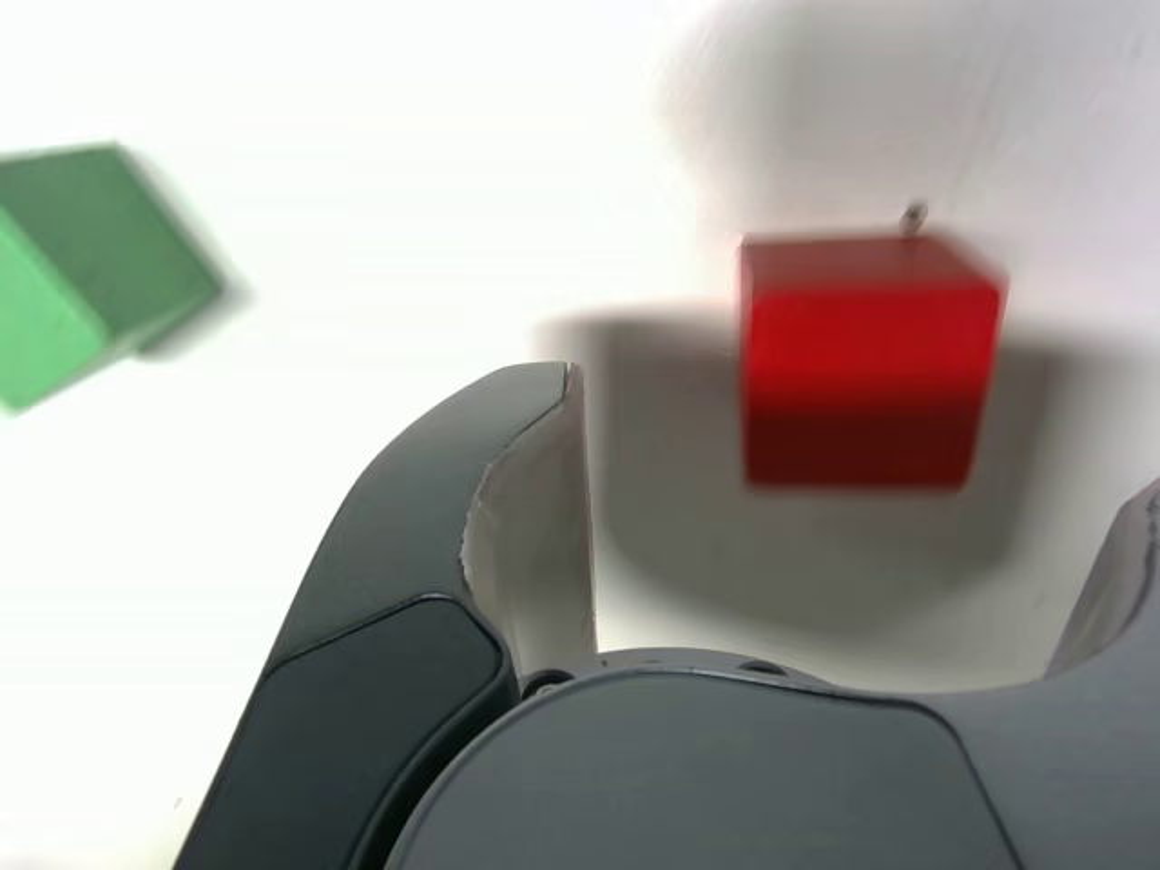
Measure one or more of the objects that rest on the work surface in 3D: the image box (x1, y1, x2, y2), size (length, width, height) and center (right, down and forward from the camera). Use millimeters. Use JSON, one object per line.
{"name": "red cube", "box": [741, 236, 1004, 489], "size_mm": [41, 38, 40], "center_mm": [52, -17, 140]}

